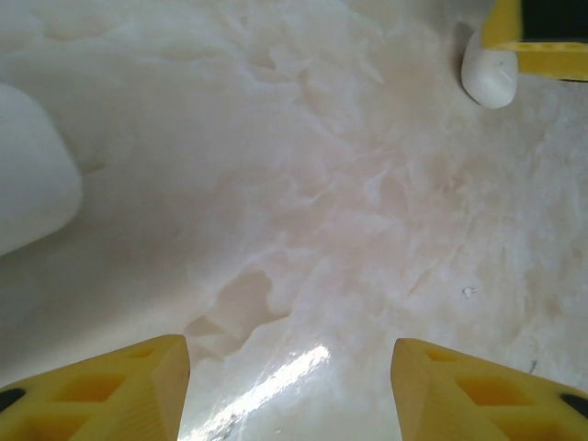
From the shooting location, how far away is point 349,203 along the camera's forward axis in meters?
0.182

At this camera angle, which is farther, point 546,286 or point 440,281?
point 546,286

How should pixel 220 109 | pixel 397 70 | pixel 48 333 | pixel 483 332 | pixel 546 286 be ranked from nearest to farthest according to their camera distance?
pixel 48 333
pixel 220 109
pixel 397 70
pixel 483 332
pixel 546 286

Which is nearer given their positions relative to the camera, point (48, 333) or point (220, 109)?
point (48, 333)

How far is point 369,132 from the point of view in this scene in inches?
7.58

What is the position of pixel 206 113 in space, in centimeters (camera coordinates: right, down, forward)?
(-3.3, -4.4, 14.5)

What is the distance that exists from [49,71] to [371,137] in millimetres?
145

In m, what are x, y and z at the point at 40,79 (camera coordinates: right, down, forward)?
(-0.080, -0.047, 0.116)

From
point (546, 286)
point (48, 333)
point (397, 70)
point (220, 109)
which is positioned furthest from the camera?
point (546, 286)

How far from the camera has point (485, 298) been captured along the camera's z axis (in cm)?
24.2

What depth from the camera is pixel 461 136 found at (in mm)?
238

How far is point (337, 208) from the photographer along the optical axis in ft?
0.584

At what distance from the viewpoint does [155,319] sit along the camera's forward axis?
5.12 inches

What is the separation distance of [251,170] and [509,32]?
0.533 feet

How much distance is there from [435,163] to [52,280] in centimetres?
20.5

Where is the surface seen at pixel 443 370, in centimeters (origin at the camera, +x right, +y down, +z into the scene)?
(3.1, 2.9, 7.1)

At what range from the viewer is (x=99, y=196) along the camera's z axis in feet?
0.403

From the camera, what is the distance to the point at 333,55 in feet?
0.597

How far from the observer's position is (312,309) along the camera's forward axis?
0.167m

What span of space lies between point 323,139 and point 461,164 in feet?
0.372

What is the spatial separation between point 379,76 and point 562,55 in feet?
0.467

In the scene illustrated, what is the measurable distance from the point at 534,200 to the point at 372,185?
0.585ft

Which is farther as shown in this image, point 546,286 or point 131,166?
point 546,286
